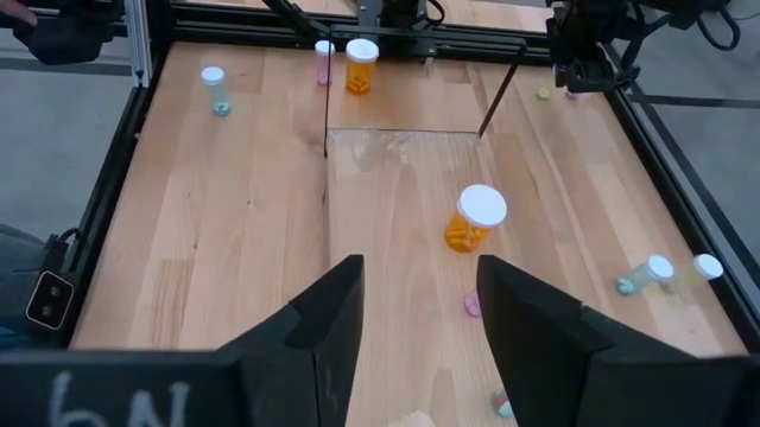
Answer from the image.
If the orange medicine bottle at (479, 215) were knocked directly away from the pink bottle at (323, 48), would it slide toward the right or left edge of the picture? Right
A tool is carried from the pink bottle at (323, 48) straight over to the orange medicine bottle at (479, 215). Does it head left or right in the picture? Right
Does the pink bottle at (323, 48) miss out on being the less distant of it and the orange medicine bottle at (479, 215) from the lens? Yes
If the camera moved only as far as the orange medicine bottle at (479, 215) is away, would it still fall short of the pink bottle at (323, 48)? Yes
